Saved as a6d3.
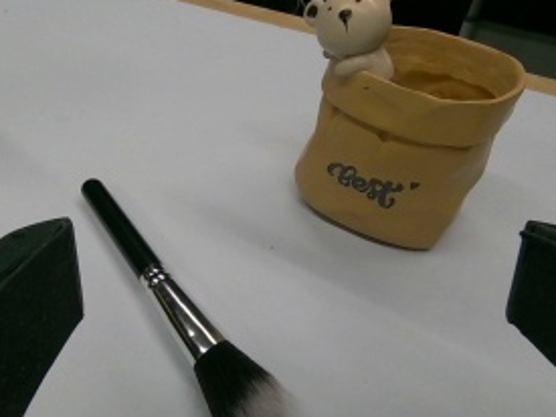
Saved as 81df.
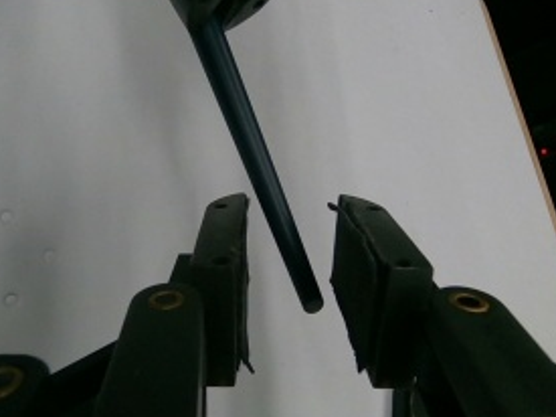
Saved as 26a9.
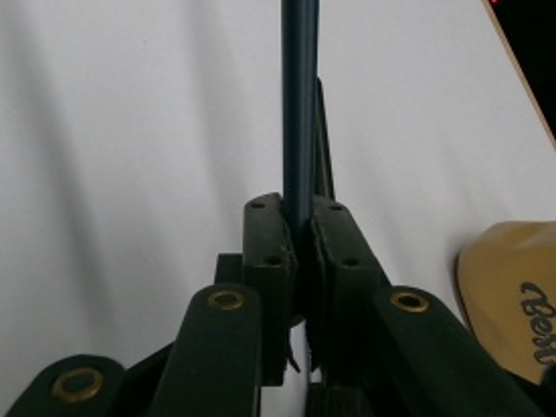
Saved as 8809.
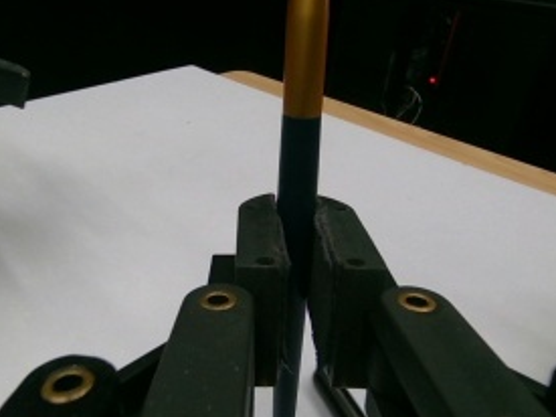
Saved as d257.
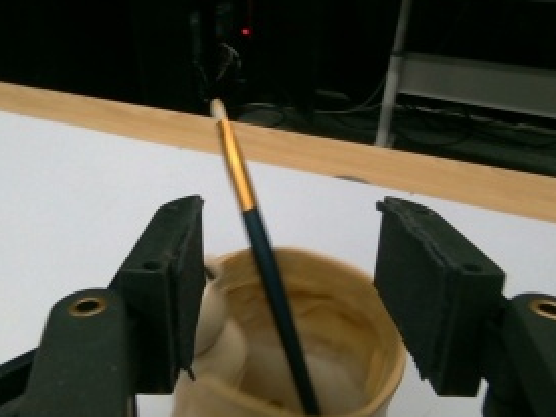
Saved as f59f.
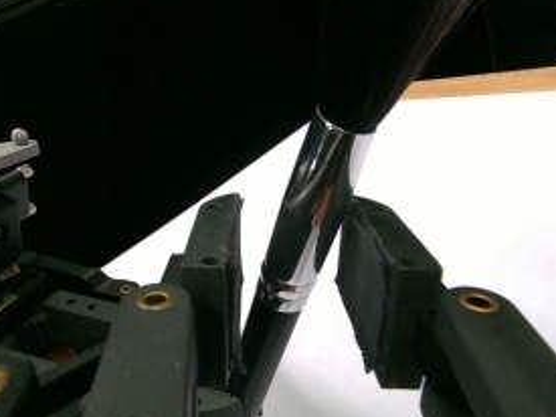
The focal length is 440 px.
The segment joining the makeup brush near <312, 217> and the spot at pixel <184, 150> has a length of 905 millimetres.
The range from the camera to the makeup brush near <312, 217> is 87 millimetres.
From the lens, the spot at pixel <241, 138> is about 1058 millimetres away.
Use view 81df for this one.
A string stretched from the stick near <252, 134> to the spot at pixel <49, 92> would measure 75 millimetres.
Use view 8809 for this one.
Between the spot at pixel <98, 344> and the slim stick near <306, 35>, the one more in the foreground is the slim stick near <306, 35>.
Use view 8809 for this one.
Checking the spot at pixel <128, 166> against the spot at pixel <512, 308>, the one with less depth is the spot at pixel <512, 308>.
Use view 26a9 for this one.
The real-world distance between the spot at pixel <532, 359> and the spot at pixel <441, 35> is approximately 221 millimetres.
